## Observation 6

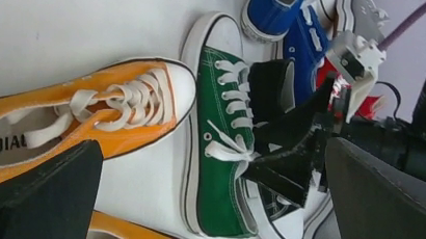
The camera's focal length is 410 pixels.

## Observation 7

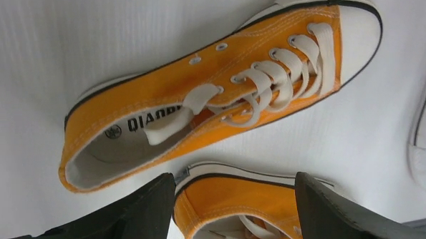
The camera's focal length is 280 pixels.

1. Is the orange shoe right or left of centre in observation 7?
right
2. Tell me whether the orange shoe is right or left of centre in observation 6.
left
